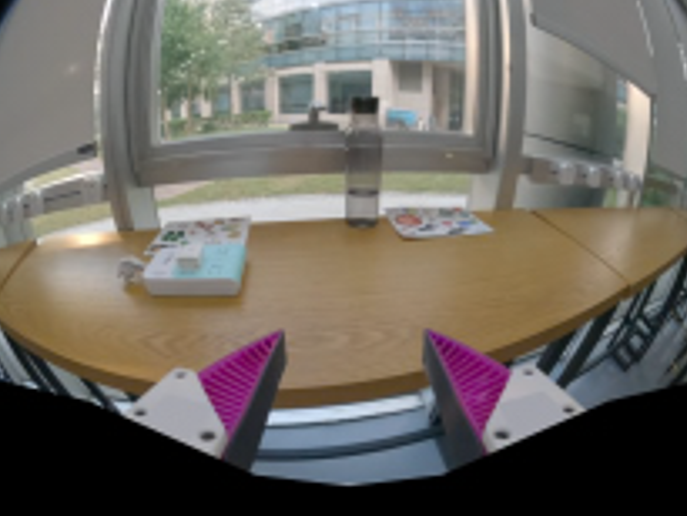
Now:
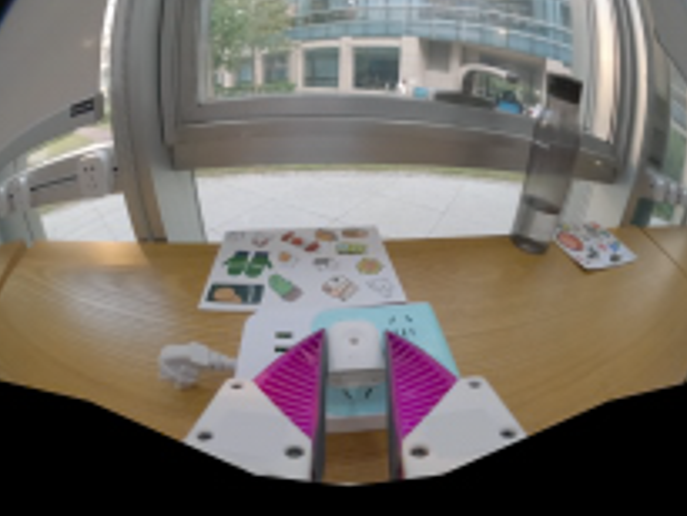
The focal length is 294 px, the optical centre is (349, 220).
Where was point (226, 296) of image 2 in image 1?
hidden
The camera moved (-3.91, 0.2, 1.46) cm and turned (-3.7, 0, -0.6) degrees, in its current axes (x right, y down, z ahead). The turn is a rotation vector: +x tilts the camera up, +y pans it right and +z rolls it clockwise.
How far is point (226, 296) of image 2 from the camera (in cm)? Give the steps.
Same point in image 1: hidden, so can't triangulate
Depth ≈ 31.7 cm
